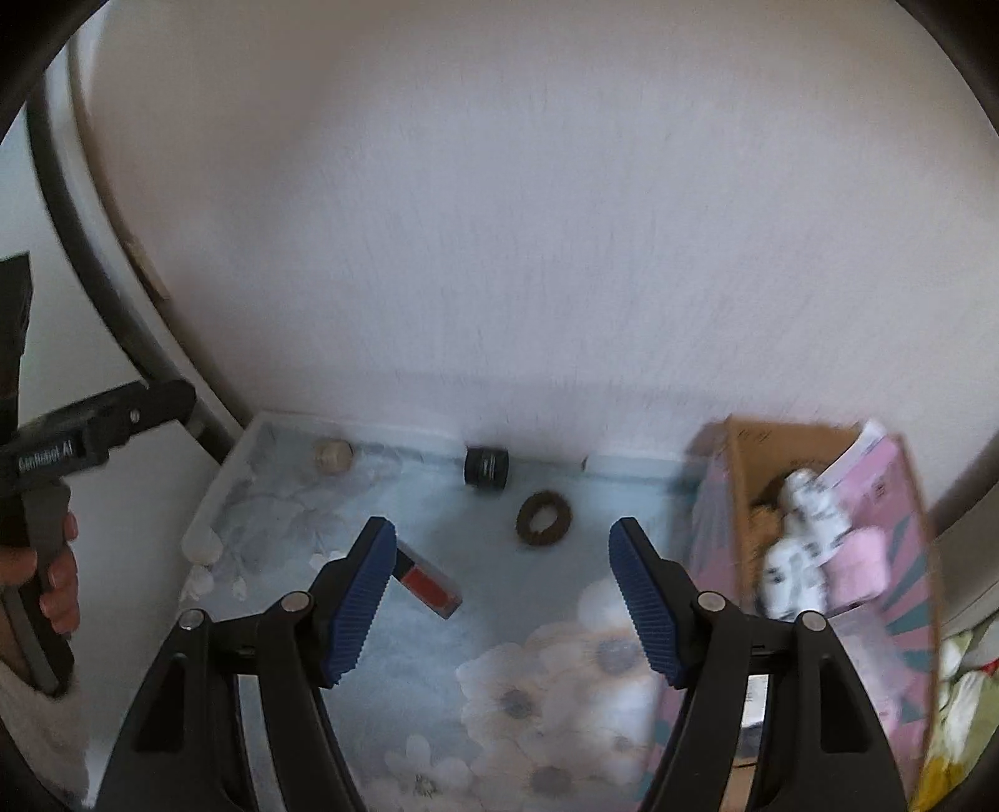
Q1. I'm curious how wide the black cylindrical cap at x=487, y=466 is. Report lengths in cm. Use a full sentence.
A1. The true width of the black cylindrical cap at x=487, y=466 is 3.6 cm.

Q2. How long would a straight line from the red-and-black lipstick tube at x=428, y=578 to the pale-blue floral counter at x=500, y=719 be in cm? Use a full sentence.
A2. The actual distance between the red-and-black lipstick tube at x=428, y=578 and the pale-blue floral counter at x=500, y=719 is close to 11.3 cm.

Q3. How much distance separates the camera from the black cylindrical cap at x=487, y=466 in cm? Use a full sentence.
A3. The camera is separated from the black cylindrical cap at x=487, y=466 by 29.9 cm.

